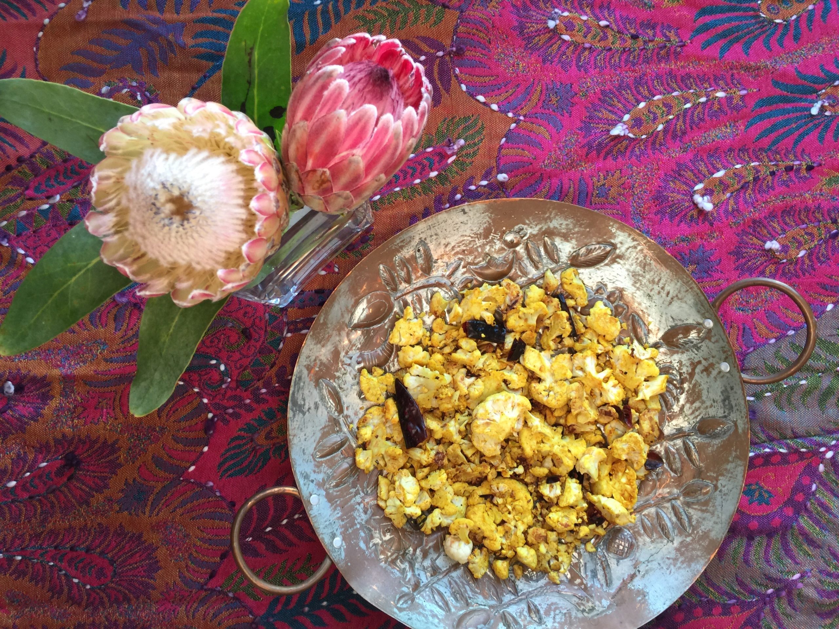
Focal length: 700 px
shallower of the cream protea flower at pixel (187, 200) and the browned cauliflower piece at pixel (497, 420): cream protea flower
true length of the browned cauliflower piece at pixel (497, 420) (cm): 4
the cream protea flower at pixel (187, 200) - width (cm): 8
the dried red chili pepper at pixel (409, 417) measured length (cm): 4
the browned cauliflower piece at pixel (497, 420) grasp width (cm): 3
camera-to-dried red chili pepper at pixel (409, 417) distance (cm): 45
